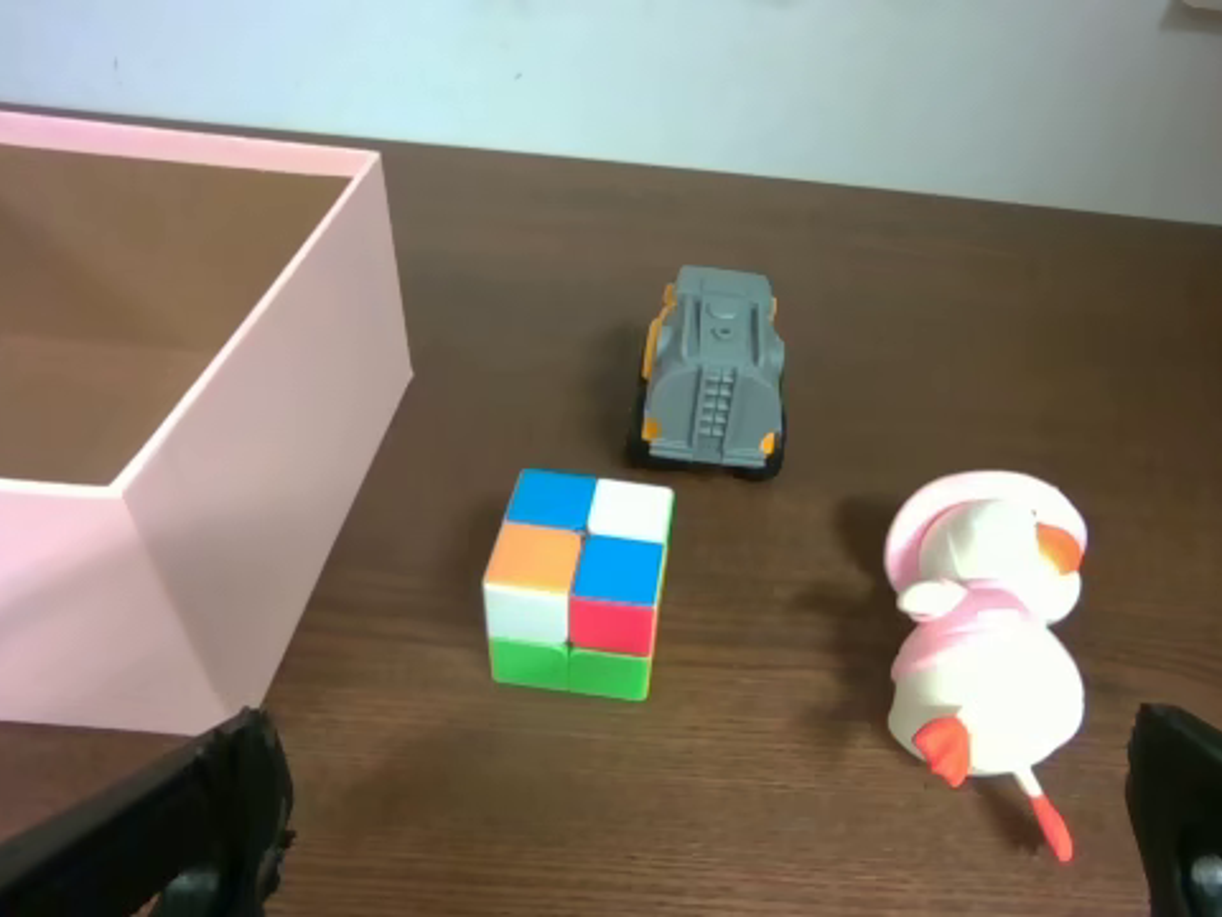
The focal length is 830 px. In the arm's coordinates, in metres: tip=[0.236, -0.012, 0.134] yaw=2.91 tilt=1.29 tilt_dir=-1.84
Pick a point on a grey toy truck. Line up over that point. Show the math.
Grey toy truck: pixel (719, 375)
Going straight down, the gripper lands: below the image
Gap right in the image ≈ 0.020 m
Gap up in the image ≈ 0.194 m
Image right, in the arm's axes = (cos(yaw), sin(yaw)) = (cos(2.91), sin(2.91)) = (-0.973, 0.230)
Image up, in the arm's axes = (-sin(yaw), cos(yaw)) = (-0.230, -0.973)
Move = gap right × image right + gap up × image up = 0.020 × (-0.973, 0.230) + 0.194 × (-0.230, -0.973) = (-0.064, -0.184) m
Target = tip + move = (0.236, -0.012) + (-0.064, -0.184) = (0.172, -0.196) m
Length of the move = √((-0.064)² + (-0.184)²) = 0.195 m
Lined up already (within 0.02 m)? 0.195 ≥ 0.02, so no
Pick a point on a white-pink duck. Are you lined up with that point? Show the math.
White-pink duck: pixel (986, 632)
Going straight down, the gripper lands: below the image
Gap right in the image ≈ 0.098 m
Gap up in the image ≈ 0.100 m
Image right, in the arm's axes = (cos(yaw), sin(yaw)) = (cos(2.91), sin(2.91)) = (-0.973, 0.230)
Image up, in the arm's axes = (-sin(yaw), cos(yaw)) = (-0.230, -0.973)
Move = gap right × image right + gap up × image up = 0.098 × (-0.973, 0.230) + 0.100 × (-0.230, -0.973) = (-0.118, -0.075) m
Target = tip + move = (0.236, -0.012) + (-0.118, -0.075) = (0.118, -0.087) m
Length of the move = √((-0.118)² + (-0.075)²) = 0.140 m
Lined up (within 0.02 m)? 0.140 ≥ 0.02, so no
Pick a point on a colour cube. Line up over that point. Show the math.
Colour cube: pixel (584, 579)
Going straight down, the gripper lands: below the image
Gap right in the image ≈ -0.019 m
Gap up in the image ≈ 0.107 m
Image right, in the arm's axes = (cos(yaw), sin(yaw)) = (cos(2.91), sin(2.91)) = (-0.973, 0.230)
Image up, in the arm's axes = (-sin(yaw), cos(yaw)) = (-0.230, -0.973)
Move = gap right × image right + gap up × image up = -0.019 × (-0.973, 0.230) + 0.107 × (-0.230, -0.973) = (-0.006, -0.108) m
Target = tip + move = (0.236, -0.012) + (-0.006, -0.108) = (0.230, -0.120) m
Length of the move = √((-0.006)² + (-0.108)²) = 0.108 m
Lined up already (within 0.02 m)? 0.108 ≥ 0.02, so no
